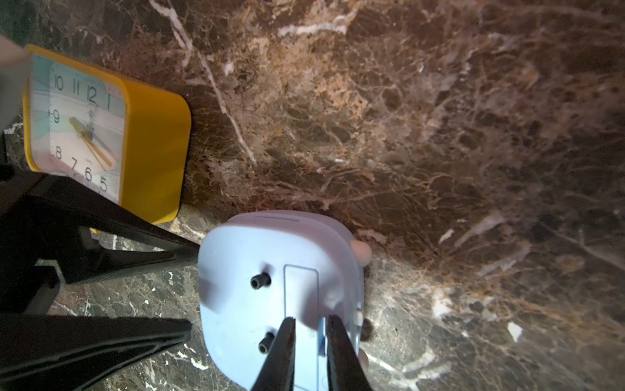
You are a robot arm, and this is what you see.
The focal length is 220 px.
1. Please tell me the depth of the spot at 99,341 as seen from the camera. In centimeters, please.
8
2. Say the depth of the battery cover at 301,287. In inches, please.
4
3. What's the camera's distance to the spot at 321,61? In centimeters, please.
12
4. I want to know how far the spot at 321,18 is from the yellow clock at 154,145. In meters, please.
0.13
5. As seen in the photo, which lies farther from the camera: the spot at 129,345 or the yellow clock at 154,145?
yellow clock at 154,145
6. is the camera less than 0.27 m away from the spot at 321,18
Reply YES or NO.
YES
